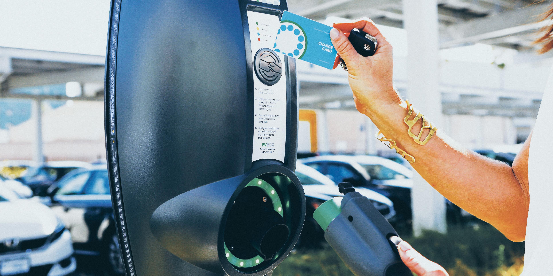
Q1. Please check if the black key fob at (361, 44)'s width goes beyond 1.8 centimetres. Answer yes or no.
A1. yes

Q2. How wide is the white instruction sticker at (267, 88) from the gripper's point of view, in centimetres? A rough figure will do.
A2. Something like 4 centimetres.

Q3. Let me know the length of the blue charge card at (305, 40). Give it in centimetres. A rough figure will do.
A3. 9 centimetres, roughly.

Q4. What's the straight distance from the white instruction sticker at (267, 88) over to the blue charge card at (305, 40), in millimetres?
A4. It comes to 82 millimetres.

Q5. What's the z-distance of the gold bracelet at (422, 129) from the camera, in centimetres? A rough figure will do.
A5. Approximately 94 centimetres.

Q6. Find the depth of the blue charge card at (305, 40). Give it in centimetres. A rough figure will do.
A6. Close to 89 centimetres.

